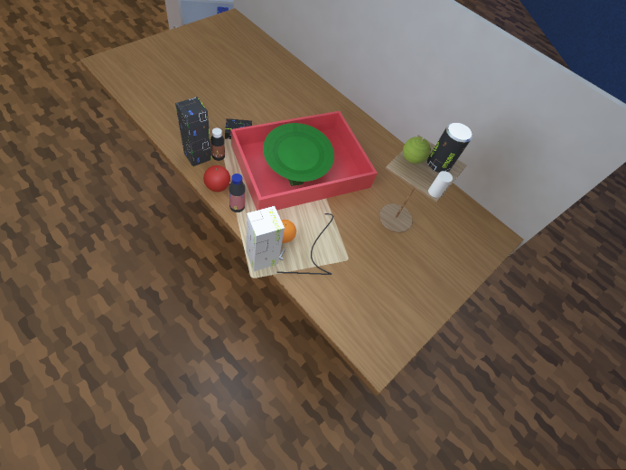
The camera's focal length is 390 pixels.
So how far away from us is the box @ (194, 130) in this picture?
~113 centimetres
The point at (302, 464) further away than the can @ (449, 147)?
yes
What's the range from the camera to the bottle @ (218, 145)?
~121 centimetres
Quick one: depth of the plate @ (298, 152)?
~127 centimetres
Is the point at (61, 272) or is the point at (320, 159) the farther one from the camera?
the point at (61, 272)
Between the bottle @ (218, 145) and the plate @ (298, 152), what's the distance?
~26 centimetres
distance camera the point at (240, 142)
~131 centimetres
